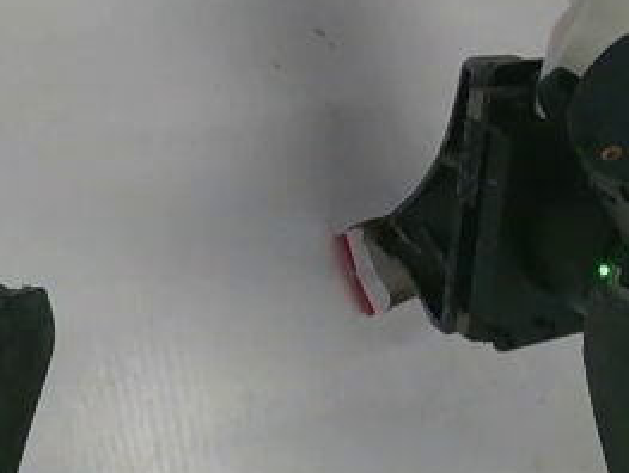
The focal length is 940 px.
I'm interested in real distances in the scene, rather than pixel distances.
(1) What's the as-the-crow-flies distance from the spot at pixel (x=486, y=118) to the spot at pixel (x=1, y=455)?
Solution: 20.3 cm
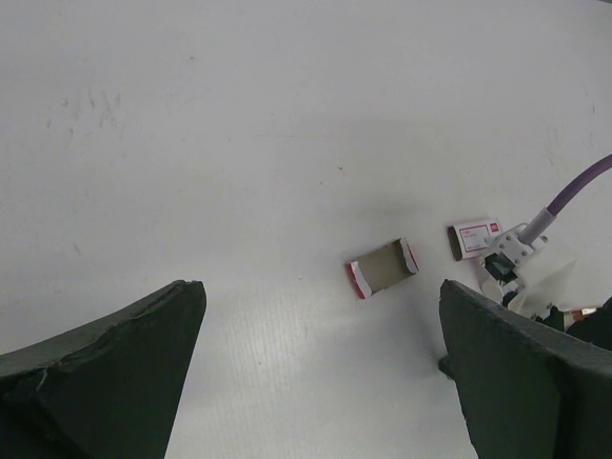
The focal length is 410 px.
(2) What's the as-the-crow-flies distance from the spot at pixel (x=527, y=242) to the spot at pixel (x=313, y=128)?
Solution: 23.0 cm
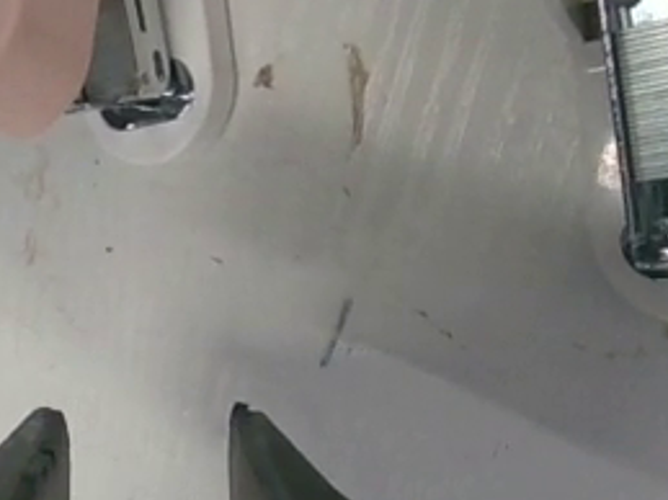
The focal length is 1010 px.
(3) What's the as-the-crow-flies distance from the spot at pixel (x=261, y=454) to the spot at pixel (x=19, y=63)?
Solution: 6.0 cm
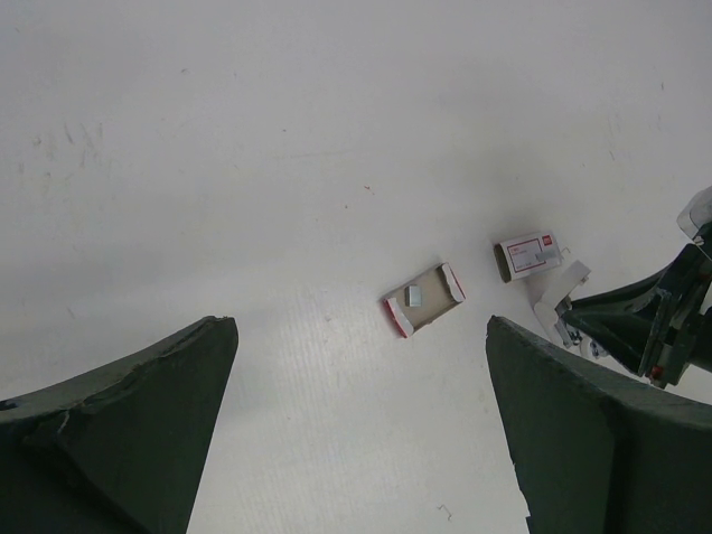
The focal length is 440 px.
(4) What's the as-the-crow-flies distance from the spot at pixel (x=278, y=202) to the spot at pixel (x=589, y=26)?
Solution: 45.4 cm
